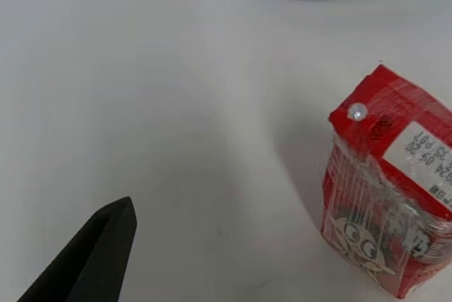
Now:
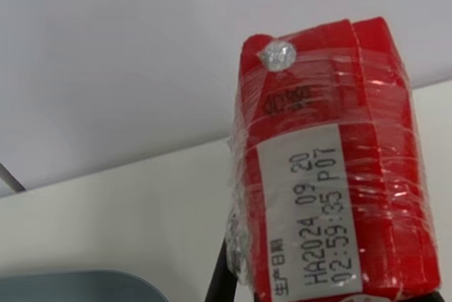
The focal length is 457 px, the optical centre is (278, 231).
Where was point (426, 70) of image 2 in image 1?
out of view
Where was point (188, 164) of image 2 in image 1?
out of view
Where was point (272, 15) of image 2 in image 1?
out of view
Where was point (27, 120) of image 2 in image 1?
out of view
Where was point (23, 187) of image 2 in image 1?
out of view
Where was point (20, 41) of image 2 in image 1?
out of view
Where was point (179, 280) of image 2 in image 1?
out of view
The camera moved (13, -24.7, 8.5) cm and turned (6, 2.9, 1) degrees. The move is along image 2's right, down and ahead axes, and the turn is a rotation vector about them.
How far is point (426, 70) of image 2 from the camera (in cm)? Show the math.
In image 1: out of view, so can't triangulate
Depth by eye: about 30.7 cm
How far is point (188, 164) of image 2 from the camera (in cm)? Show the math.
In image 1: out of view, so can't triangulate
Depth by eye: about 28.6 cm
